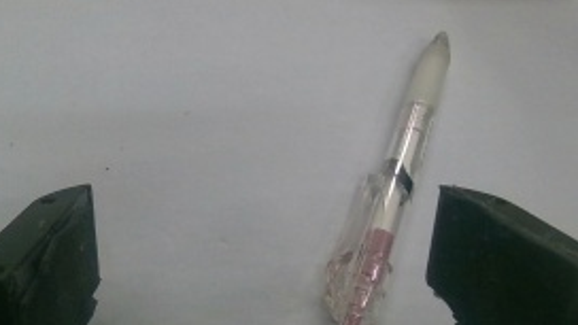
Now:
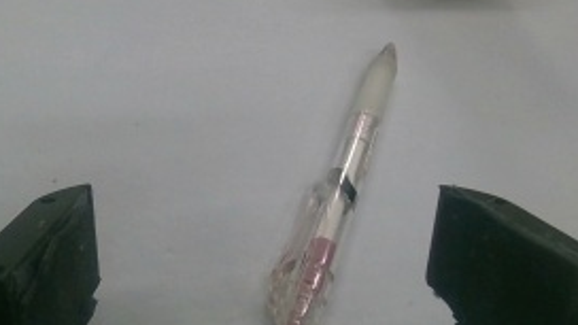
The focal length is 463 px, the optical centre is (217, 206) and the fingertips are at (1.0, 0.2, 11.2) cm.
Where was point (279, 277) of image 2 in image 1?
[335, 268]
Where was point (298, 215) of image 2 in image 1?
[352, 207]
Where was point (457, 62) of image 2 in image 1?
[512, 51]
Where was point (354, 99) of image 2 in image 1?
[407, 89]
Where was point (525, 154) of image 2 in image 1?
out of view
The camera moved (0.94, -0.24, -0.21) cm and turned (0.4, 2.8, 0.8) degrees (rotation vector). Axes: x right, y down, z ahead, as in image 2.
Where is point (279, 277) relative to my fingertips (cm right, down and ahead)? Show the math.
Same point in image 1: (335, 268)
Lens distortion: small
With the camera's turn undone = (335, 268) rotated by (-0.4, -2.8, -0.8) degrees = (312, 269)
Disparity in x = 312 - 279 = 33 px
Pixels from centre = 312 - 217 = 95 px
Depth = (focal length · move right - pixels from centre · move ahead) / disparity = (463 · 0.94 - 95 · (-0.21)) / 33 = (435.22 - (-19.95)) / 33 = 455.17 / 33 = 13.8 cm
Right of the camera = (x - centre x) · depth / focal length = (279 - 217) · 13.8 / 463 = 1.8 cm
Down from the camera = (y - centre y) · depth / focal length = (277 - 206) · 13.8 / 463 = 2.1 cm
From the fingertips = (right, down, depth) - fingertips = (1.8, 2.1, 13.8) - (1.0, 0.2, 11.2) = (0.8, 1.9, 2.6) cm
Is that point where the fingertips would close? no
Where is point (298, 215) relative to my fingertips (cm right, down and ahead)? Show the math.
Same point in image 1: (352, 207)
Lens distortion: small
With the camera's turn undone = (352, 207) rotated by (-0.4, -2.8, -0.8) degrees = (328, 208)
Disparity in x = 328 - 298 = 30 px
Pixels from centre = 328 - 217 = 111 px
Depth = (focal length · move right - pixels from centre · move ahead) / disparity = (463 · 0.94 - 111 · (-0.21)) / 30 = (435.22 - (-23.31)) / 30 = 458.53 / 30 = 15.3 cm
Right of the camera = (x - centre x) · depth / focal length = (298 - 217) · 15.3 / 463 = 2.7 cm
Down from the camera = (y - centre y) · depth / focal length = (215 - 206) · 15.3 / 463 = 0.3 cm
From the fingertips = (right, down, depth) - fingertips = (2.7, 0.3, 15.3) - (1.0, 0.2, 11.2) = (1.7, 0.1, 4.1) cm
Is that point where the fingertips would close? no
